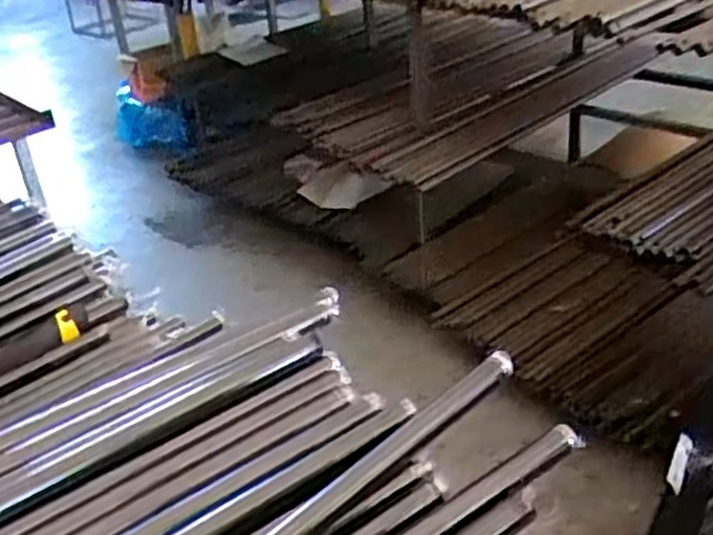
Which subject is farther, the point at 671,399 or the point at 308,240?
the point at 308,240

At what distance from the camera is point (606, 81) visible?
2.175 metres

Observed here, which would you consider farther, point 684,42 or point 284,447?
point 684,42

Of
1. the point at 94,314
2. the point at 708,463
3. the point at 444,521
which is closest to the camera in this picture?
the point at 444,521

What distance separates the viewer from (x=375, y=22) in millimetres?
2333

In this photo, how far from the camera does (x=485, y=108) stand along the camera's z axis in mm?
2136

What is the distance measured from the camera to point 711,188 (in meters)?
1.593

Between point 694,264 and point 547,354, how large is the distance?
47.3 cm

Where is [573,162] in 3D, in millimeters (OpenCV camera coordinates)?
(694, -340, 2505)

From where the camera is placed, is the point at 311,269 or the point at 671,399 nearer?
the point at 671,399

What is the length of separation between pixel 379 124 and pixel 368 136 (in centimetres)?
7.3

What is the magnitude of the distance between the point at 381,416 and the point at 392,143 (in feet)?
4.933

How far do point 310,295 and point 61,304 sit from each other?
2052 mm

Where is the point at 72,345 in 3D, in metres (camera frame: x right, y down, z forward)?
(-0.316, 0.087, 0.813)

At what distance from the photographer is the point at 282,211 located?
8.970 feet

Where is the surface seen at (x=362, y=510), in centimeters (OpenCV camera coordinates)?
(0.4, 18.7, 58.2)

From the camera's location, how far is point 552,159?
2414mm

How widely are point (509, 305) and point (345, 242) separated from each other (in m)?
0.987

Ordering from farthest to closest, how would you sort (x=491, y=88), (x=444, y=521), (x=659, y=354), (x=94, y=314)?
1. (x=491, y=88)
2. (x=659, y=354)
3. (x=94, y=314)
4. (x=444, y=521)

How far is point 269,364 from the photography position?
69.6 centimetres

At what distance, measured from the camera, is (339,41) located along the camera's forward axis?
2.554 meters

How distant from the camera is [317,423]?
2.112ft

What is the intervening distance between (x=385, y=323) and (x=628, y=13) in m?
0.958
